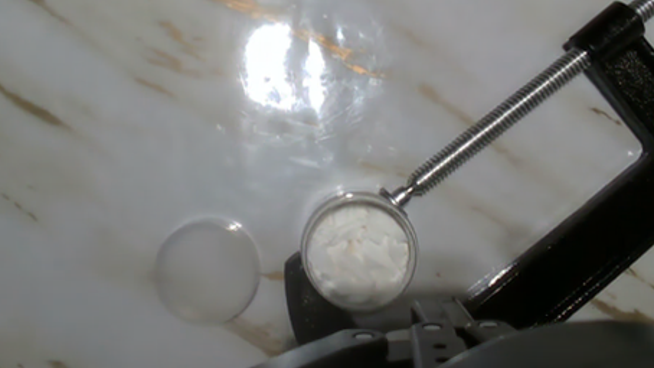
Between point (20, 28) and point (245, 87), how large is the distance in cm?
15.0

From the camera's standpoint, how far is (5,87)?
422mm

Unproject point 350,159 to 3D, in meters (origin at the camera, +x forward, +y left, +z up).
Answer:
(0.426, -0.016, 0.016)

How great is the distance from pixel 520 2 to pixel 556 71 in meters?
0.051

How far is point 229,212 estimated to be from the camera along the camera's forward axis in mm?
426

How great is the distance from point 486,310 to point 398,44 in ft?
0.597

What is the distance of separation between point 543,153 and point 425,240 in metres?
0.096

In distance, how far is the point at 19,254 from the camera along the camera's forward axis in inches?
16.71

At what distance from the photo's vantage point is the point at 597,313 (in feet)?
1.418

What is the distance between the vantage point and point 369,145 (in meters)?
0.425

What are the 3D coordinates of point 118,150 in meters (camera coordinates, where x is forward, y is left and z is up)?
(0.424, 0.135, 0.022)

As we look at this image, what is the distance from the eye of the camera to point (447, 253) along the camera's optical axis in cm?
42.9

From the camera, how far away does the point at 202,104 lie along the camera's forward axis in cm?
42.4

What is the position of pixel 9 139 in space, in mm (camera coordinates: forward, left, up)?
(423, 205, 29)

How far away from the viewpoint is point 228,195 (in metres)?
0.425

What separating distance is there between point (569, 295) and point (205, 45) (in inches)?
11.25

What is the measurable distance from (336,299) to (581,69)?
21.6cm

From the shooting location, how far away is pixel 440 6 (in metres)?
0.423
